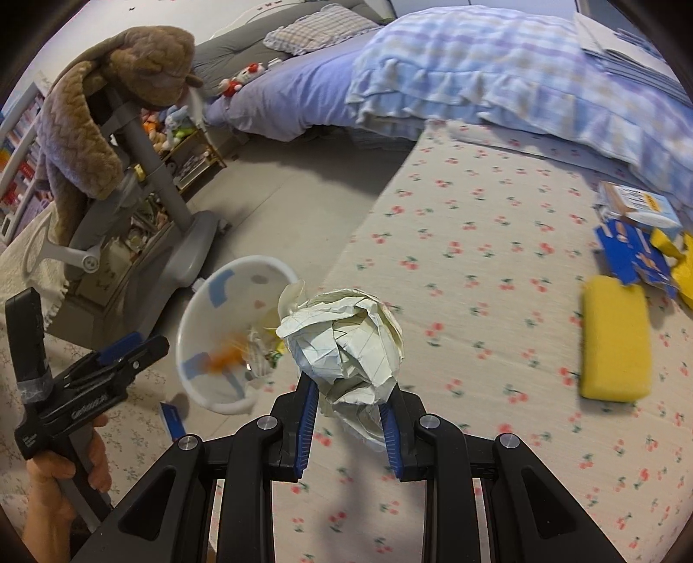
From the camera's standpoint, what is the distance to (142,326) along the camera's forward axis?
736 mm

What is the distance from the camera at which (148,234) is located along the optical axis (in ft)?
4.007

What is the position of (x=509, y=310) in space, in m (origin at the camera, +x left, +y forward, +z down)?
(-0.121, 0.175, 0.004)

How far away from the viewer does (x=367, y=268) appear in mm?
235

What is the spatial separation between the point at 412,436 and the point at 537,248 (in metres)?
0.205

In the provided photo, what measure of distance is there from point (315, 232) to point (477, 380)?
66.5cm

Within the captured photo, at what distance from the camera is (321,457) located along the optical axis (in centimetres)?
17.3

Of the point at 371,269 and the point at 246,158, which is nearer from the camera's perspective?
the point at 371,269

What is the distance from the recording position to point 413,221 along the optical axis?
242mm

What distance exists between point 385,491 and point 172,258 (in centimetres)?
96.3

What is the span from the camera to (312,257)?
70.6cm

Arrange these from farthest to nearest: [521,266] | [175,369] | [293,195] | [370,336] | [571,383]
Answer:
[293,195], [175,369], [521,266], [571,383], [370,336]

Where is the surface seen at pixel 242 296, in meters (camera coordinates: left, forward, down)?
(0.151, 0.358, -0.012)

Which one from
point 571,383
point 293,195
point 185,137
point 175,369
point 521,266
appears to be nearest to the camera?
point 571,383

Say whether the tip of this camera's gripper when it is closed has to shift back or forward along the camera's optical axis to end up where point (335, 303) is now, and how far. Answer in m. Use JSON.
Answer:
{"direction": "back", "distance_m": 0.021}

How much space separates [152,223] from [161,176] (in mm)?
763

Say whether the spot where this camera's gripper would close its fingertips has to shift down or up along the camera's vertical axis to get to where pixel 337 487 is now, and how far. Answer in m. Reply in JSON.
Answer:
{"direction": "down", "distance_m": 0.093}

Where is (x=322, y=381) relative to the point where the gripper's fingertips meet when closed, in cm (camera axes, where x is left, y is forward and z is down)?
(1.1, -3.1, -0.8)

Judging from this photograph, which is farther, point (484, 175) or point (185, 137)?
point (185, 137)

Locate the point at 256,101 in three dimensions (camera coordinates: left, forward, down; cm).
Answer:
(36.4, 77.9, -80.2)

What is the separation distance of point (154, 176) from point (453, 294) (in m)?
0.948

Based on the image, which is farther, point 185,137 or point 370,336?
point 185,137

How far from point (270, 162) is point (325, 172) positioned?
1.377 feet

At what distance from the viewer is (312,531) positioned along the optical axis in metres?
0.145

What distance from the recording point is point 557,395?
13.5 cm

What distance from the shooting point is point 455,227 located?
0.224m

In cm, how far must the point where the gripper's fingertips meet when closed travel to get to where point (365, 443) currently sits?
7.1
